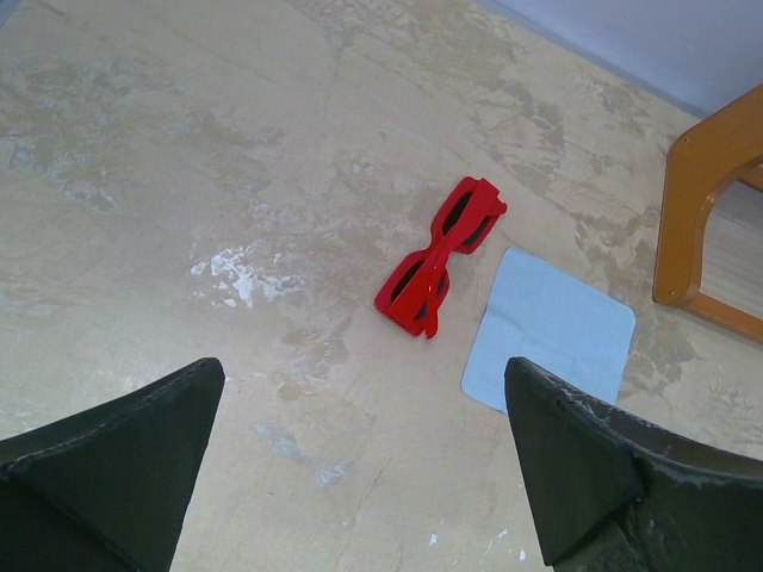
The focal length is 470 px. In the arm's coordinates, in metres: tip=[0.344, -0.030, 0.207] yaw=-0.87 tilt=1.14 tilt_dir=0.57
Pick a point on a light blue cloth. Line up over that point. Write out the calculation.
Light blue cloth: pixel (546, 318)
Where the gripper would land: (300, 400)
Gap right in the picture ≈ 0.203 m
Gap up in the picture ≈ 0.070 m
Picture right, in the arm's axes = (cos(yaw), sin(yaw)) = (cos(-0.87), sin(-0.87)) = (0.645, -0.764)
Picture up, in the arm's axes = (-sin(yaw), cos(yaw)) = (0.764, 0.645)
Move = gap right × picture right + gap up × picture up = 0.203 × (0.645, -0.764) + 0.070 × (0.764, 0.645) = (0.184, -0.110) m
Goal = tip + move = (0.344, -0.030) + (0.184, -0.110) = (0.528, -0.140) m
Distance to move = √(0.184² + (-0.110)²) = 0.214 m
Lined up already (within 0.02 m)? 0.214 ≥ 0.02, so no
